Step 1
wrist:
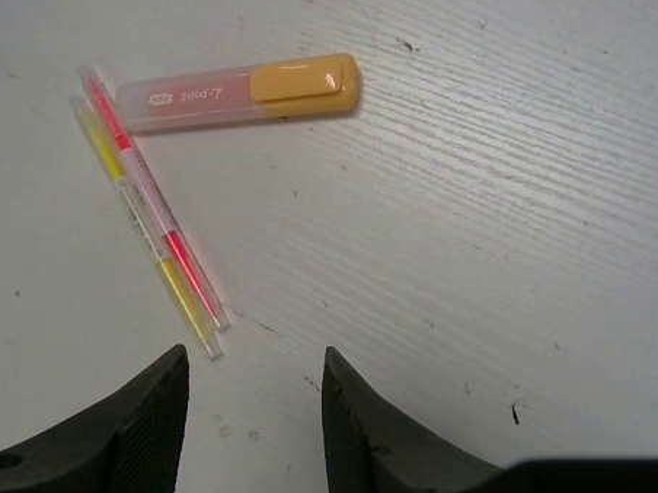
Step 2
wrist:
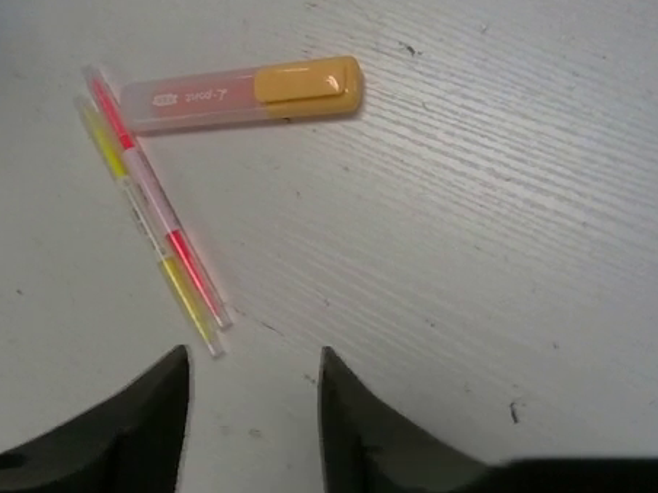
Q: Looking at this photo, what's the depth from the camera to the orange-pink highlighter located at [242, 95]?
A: ~26.1 cm
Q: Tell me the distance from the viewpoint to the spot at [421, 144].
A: ~25.3 cm
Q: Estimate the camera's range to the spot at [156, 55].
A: ~28.8 cm
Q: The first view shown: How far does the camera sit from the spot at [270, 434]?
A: ~26.1 cm
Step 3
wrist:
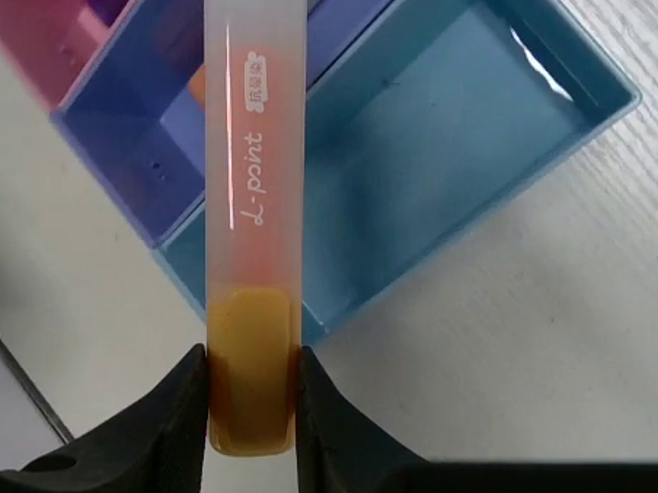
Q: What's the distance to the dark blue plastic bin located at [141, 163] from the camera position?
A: ~26.6 cm
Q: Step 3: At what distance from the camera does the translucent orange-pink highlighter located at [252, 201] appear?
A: ~13.1 cm
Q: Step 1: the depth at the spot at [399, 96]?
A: ~25.3 cm
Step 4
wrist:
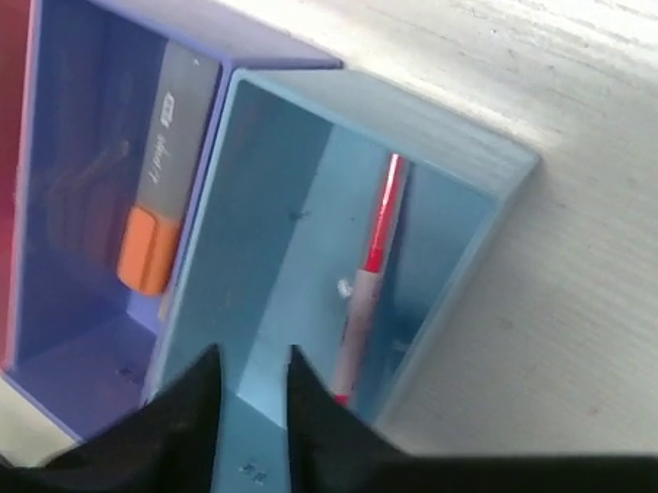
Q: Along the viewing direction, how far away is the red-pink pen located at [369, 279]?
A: ~21.0 cm
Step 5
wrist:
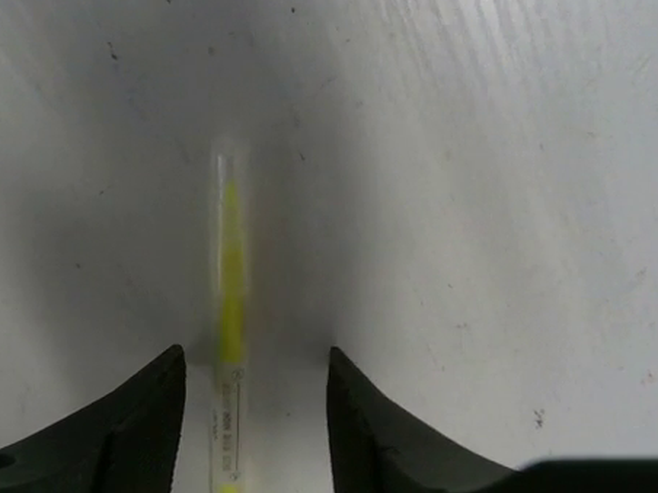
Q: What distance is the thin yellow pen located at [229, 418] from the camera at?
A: ~15.7 cm
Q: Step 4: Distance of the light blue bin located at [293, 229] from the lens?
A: ~23.1 cm
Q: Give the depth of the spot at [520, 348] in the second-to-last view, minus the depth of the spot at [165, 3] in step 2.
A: -8.1 cm
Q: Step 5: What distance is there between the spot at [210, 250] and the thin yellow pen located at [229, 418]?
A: ~5.5 cm
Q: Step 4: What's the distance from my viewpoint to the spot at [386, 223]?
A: ~21.0 cm
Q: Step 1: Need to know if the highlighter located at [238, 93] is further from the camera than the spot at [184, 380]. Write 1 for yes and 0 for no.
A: 1
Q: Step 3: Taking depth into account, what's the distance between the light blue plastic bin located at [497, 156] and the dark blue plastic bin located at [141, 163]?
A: ~16.0 cm
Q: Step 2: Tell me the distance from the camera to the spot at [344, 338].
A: ~25.7 cm
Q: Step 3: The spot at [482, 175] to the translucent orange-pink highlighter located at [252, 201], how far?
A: ~15.4 cm
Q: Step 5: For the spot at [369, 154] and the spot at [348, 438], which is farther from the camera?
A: the spot at [369, 154]
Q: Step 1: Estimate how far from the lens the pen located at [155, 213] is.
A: ~27.2 cm
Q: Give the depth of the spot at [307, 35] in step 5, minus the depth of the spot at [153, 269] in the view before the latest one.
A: -14.8 cm
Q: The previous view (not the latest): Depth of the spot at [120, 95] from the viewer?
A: ~21.6 cm
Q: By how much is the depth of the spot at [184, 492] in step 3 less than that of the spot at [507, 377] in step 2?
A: 14.3 cm
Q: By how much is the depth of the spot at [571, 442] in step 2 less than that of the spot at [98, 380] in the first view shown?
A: 5.5 cm
